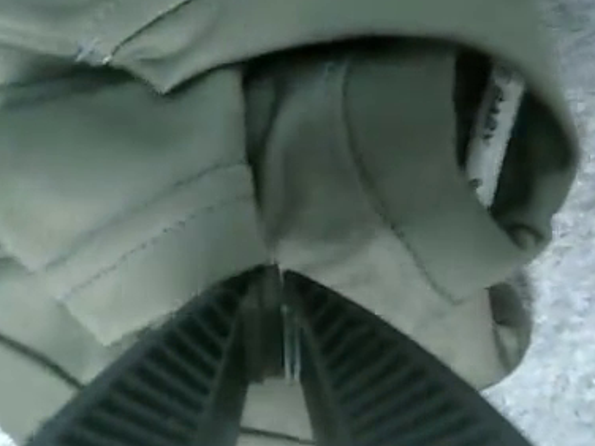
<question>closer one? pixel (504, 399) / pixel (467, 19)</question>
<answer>Pixel (467, 19).</answer>
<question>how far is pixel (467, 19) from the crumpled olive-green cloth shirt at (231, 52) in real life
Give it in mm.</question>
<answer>~42 millimetres.</answer>
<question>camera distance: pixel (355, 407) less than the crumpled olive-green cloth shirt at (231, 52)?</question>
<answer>Yes.</answer>
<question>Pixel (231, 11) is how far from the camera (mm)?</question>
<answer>~128 millimetres.</answer>
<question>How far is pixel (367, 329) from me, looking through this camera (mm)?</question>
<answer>~110 millimetres.</answer>
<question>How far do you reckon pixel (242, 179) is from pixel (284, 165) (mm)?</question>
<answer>~10 millimetres.</answer>
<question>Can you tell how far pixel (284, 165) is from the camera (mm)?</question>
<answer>~129 millimetres.</answer>
